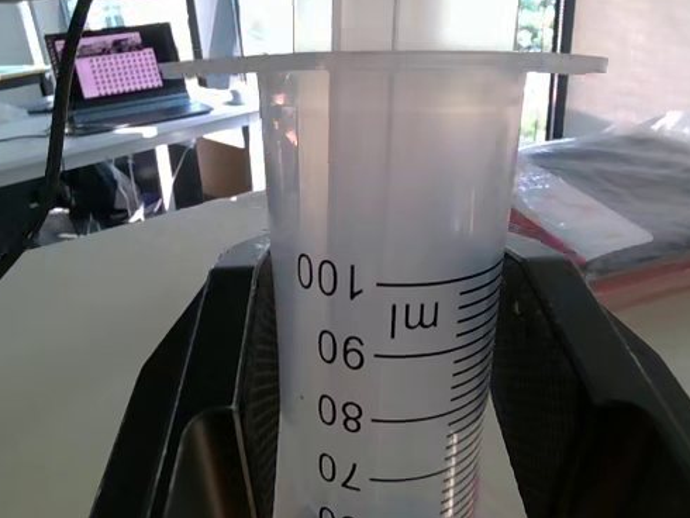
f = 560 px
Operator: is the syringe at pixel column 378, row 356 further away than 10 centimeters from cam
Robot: No
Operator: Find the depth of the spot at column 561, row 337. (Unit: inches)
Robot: 2.6 inches
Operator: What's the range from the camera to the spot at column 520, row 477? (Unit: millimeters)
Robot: 79 millimeters
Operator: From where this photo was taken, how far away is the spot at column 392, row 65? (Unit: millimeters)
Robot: 63 millimeters
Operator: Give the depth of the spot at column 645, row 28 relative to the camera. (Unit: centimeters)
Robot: 86.7 centimeters
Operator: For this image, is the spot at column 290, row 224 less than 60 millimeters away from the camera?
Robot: No
